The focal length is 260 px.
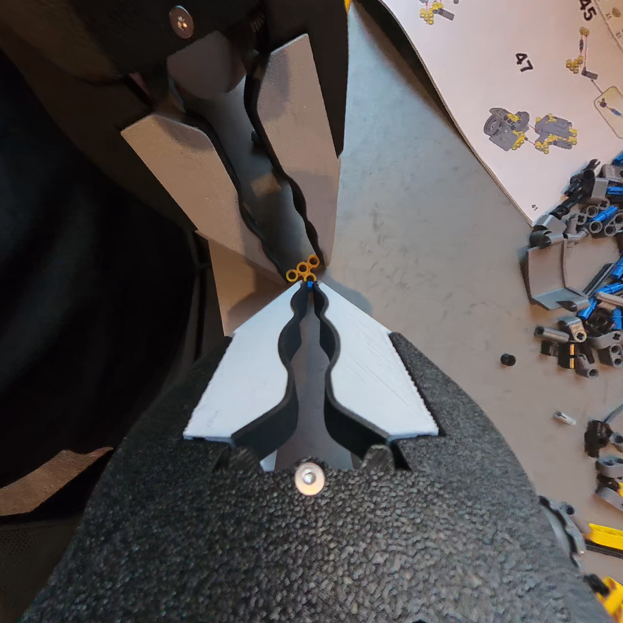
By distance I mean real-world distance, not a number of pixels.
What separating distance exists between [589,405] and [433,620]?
216 millimetres

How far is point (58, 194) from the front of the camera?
157 millimetres

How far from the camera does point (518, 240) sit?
0.167 meters

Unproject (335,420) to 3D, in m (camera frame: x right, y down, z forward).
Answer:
(0.006, 0.030, 0.072)

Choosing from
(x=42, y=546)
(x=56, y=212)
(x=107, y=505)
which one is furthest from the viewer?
(x=42, y=546)

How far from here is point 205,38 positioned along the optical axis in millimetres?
89

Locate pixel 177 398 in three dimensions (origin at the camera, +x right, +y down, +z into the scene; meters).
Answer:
(-0.037, 0.024, 0.072)

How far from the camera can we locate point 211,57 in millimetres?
94

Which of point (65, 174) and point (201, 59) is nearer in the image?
point (201, 59)

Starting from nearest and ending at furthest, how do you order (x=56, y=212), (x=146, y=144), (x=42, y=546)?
(x=146, y=144) → (x=56, y=212) → (x=42, y=546)

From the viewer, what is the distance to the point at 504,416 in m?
0.174

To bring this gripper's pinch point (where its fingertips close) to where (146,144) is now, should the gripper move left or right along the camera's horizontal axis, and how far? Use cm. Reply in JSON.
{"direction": "left", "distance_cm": 5.6}

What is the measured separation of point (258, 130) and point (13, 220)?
0.147 meters

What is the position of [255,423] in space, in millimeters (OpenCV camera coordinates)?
(-14, 28, 66)

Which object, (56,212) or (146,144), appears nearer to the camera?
(146,144)

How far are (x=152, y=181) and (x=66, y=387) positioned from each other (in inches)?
6.60

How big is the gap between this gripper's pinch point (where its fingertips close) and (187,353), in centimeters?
16.6

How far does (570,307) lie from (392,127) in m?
0.151

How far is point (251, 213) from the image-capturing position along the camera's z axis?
0.168m

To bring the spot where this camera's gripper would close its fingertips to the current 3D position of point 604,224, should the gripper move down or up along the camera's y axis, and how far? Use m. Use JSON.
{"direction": "up", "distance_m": 0.039}

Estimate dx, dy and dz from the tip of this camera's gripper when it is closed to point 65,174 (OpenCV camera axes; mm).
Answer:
(-151, -70, 8)

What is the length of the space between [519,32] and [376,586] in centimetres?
25.9

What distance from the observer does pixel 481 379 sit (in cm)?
17.3

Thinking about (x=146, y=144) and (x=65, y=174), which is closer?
(x=146, y=144)

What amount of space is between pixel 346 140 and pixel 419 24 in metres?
0.068

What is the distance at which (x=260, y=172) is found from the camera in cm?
16.6

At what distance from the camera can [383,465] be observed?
0.187 feet
